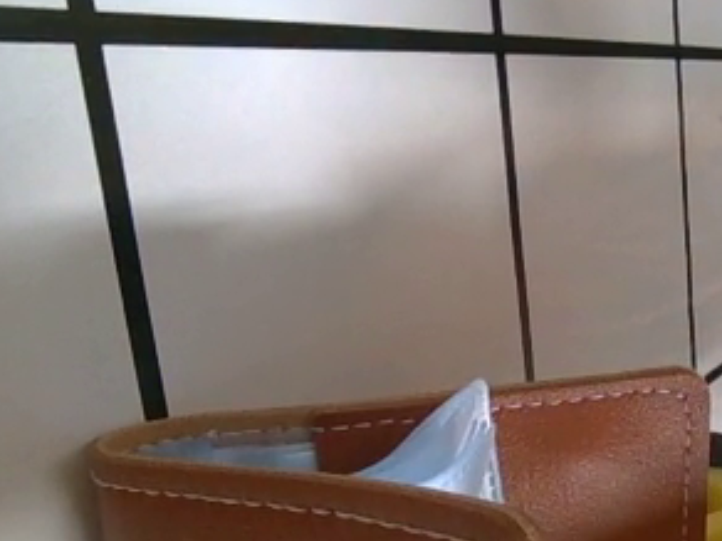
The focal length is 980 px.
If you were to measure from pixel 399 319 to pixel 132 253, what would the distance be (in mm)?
59

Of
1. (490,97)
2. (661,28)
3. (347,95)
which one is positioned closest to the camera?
(347,95)

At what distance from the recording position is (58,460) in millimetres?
122

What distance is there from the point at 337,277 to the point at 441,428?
1.88 inches

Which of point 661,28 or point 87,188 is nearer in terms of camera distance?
point 87,188

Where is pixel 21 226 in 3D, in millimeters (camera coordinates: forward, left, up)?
(121, 39, 5)

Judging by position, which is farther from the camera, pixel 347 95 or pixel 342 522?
pixel 347 95

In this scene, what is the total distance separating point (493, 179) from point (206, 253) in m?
0.079

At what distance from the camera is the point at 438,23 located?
0.188 m

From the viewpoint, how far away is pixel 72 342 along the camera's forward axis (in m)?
0.125

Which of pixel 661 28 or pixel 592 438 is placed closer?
pixel 592 438

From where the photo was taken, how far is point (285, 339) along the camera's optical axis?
154 mm

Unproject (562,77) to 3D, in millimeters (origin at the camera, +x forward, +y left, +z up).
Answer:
(226, -46, 44)

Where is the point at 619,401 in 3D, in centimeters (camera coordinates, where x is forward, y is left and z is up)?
(13.3, -3.6, -1.8)

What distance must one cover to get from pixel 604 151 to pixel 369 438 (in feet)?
0.464

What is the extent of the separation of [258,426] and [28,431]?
0.089 feet

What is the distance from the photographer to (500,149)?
20.5 cm

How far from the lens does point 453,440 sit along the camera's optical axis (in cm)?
12.1

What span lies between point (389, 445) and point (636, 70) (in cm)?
16.8

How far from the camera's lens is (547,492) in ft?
0.441

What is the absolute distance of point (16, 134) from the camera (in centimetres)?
12.1

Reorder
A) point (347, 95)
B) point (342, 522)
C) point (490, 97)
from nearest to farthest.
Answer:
point (342, 522) → point (347, 95) → point (490, 97)

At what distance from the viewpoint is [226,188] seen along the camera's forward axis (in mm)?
146
